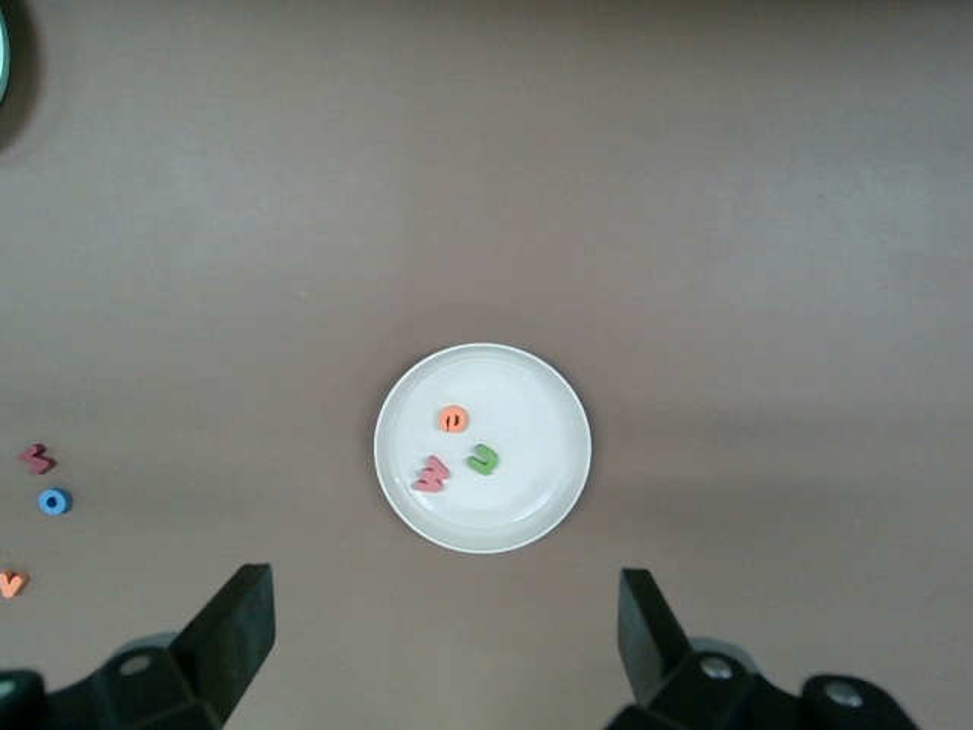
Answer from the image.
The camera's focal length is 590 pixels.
Q: gap between jaw tips and the plate at column 481, row 414? A rough figure will do.
A: 388 millimeters
